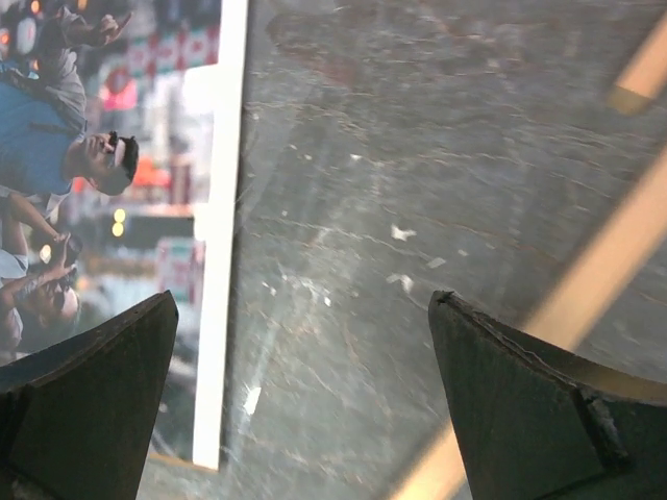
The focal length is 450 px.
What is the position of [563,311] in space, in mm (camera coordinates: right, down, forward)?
(93, 25, 189)

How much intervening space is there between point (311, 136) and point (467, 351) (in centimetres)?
16.0

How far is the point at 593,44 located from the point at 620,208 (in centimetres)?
7.5

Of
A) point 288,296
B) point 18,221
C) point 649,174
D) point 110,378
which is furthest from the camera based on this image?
point 18,221

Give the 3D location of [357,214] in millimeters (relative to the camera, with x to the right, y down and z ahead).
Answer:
(12, -19, 234)

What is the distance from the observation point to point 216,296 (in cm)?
25.1

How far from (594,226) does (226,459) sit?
0.222m

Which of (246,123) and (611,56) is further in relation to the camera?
(246,123)

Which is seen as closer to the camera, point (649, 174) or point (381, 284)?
point (649, 174)

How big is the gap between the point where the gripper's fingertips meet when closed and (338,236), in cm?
9.2

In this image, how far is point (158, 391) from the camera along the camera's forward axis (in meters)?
0.130

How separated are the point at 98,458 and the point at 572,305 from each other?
176 mm

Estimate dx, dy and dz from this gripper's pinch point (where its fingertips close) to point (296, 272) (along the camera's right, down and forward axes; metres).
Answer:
(-0.009, -0.005, 0.094)

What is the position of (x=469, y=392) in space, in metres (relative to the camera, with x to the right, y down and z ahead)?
(0.034, 0.036, 0.117)

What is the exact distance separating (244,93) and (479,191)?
0.141m

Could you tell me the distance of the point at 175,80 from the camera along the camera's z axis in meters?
0.265

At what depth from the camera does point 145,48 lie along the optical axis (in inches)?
10.72

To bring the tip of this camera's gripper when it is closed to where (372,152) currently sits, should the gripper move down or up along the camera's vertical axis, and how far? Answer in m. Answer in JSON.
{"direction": "up", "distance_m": 0.067}

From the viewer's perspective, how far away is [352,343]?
232 millimetres

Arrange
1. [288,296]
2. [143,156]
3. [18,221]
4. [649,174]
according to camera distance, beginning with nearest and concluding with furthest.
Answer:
[649,174]
[288,296]
[143,156]
[18,221]

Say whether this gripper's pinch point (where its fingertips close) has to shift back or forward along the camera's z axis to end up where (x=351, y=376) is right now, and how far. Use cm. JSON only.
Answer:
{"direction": "forward", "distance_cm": 8.3}

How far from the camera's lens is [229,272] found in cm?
25.1

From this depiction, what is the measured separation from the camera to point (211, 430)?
0.817ft

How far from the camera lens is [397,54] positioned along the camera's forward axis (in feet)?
0.760

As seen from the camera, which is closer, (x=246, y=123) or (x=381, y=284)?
(x=381, y=284)

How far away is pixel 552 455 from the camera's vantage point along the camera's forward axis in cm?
7.8

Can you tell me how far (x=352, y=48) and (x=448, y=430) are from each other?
0.199 meters
